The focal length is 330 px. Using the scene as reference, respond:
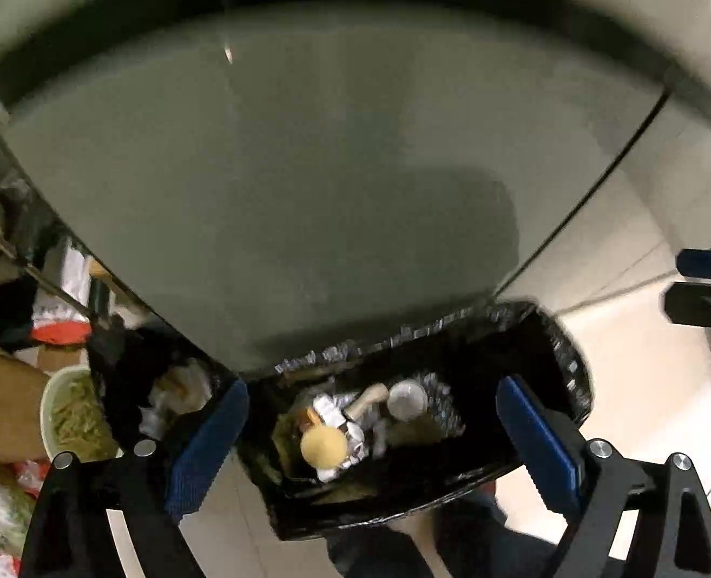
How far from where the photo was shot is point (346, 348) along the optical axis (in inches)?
14.24

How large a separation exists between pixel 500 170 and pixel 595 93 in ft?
0.27

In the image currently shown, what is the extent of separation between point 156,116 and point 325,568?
0.81 m

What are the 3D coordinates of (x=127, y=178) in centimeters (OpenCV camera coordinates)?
(-10.7, -5.1, 12.2)

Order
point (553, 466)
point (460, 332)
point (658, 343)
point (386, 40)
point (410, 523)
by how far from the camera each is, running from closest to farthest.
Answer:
point (553, 466) → point (386, 40) → point (460, 332) → point (410, 523) → point (658, 343)

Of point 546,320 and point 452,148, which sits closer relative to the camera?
point 452,148

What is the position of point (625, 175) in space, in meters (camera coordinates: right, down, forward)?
(0.236, -0.102, 0.209)

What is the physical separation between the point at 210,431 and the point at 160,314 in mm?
209

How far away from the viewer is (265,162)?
143mm

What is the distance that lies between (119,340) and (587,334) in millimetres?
1082

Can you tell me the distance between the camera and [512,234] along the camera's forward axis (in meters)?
0.27

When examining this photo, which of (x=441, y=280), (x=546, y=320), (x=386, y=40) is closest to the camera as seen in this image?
(x=386, y=40)

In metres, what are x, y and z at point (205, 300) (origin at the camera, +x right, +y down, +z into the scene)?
(-0.121, 0.009, 0.248)

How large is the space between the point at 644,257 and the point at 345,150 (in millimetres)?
703

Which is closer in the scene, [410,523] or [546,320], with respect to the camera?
[546,320]

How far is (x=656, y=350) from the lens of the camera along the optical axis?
75.4 cm

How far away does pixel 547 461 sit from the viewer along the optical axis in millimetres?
71

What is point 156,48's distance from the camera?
0.247 feet

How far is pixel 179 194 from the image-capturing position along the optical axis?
0.471 ft

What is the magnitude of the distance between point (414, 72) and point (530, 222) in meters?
0.19

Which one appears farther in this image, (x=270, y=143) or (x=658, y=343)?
(x=658, y=343)

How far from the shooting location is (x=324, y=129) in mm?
134

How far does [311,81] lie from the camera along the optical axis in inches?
4.33
